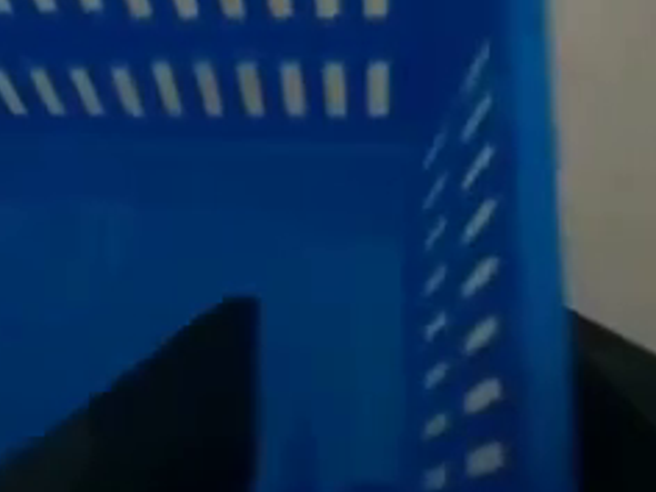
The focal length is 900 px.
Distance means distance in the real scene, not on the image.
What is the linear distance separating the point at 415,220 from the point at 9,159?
7.4 centimetres

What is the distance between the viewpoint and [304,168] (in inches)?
6.17

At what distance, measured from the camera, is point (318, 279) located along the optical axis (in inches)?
5.94

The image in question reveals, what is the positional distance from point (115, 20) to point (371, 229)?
5.4 cm

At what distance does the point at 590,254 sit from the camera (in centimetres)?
15.5

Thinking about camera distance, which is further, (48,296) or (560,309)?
(48,296)

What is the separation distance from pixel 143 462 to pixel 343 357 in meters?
0.082

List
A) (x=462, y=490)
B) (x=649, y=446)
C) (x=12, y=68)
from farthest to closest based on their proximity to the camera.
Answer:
(x=12, y=68) > (x=462, y=490) > (x=649, y=446)

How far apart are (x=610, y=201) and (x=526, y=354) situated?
7.8 cm

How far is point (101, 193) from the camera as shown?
0.519ft

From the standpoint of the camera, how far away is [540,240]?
9.1 cm

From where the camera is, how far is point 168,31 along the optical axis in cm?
13.7

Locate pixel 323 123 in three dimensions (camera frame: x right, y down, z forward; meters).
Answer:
(-0.001, -0.021, 0.154)

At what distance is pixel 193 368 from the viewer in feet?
0.274

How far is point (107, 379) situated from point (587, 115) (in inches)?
3.80

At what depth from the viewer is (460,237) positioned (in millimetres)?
120

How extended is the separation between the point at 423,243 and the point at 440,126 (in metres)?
0.019

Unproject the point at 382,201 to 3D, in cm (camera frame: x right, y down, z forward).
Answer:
(0.9, -0.8, 15.4)

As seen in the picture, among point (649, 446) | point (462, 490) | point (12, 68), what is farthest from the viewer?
point (12, 68)

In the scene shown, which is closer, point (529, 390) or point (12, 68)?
point (529, 390)

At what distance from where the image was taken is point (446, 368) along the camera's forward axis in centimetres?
12.4

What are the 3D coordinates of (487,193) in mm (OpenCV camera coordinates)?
(19, -6, 107)
